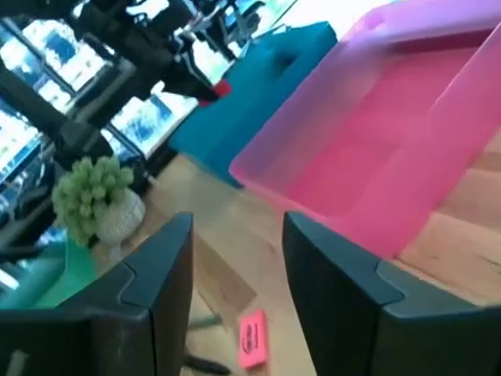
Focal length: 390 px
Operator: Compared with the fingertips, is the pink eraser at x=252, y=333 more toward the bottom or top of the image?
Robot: bottom
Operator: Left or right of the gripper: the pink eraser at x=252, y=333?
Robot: right
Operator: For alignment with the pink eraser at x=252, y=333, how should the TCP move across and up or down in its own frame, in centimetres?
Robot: right 2.8, then down 19.0
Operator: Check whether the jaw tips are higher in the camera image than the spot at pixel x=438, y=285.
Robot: yes
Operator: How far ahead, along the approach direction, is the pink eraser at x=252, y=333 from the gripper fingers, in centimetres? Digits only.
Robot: 15.4
